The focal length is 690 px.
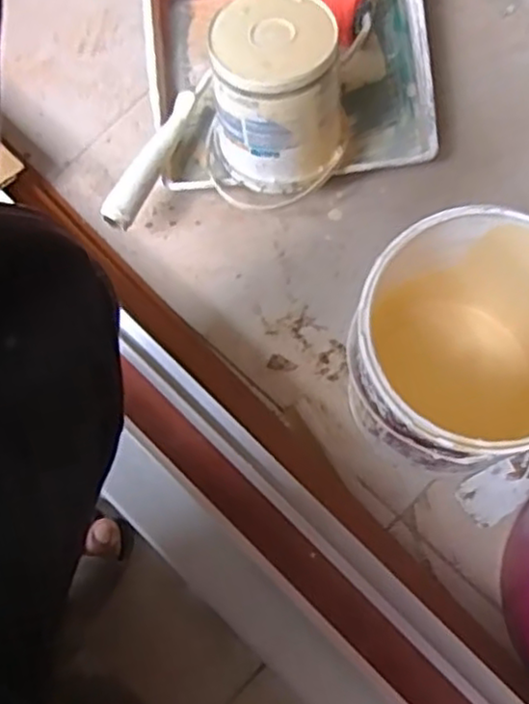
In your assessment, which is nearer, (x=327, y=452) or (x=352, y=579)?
(x=352, y=579)

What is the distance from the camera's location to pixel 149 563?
0.632 m

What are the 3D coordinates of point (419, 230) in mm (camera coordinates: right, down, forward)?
(112, -86, 508)

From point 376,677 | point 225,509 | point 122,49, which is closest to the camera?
point 376,677

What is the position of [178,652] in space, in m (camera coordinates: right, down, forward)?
(-0.078, 0.271, 0.601)

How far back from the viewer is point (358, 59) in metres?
0.716

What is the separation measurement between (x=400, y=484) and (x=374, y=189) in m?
0.301

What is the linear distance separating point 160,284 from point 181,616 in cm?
32.3

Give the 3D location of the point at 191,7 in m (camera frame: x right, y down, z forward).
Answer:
(-0.073, -0.348, 0.764)

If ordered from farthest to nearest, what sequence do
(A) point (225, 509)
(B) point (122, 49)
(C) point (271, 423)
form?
(B) point (122, 49) → (C) point (271, 423) → (A) point (225, 509)

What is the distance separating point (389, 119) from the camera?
0.717 meters

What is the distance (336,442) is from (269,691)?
0.769ft

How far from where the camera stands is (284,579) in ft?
1.836

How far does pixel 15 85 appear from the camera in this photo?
0.782m

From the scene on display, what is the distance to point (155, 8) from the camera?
77.0 centimetres

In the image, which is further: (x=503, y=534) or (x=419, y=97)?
(x=419, y=97)

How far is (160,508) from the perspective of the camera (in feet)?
1.962

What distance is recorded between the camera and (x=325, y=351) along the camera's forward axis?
26.74 inches

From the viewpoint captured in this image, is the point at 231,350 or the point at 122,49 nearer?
the point at 231,350

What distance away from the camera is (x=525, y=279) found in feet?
2.084

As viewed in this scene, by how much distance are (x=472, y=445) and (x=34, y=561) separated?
298mm

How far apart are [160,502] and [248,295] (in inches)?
8.78

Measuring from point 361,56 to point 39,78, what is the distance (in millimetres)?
340
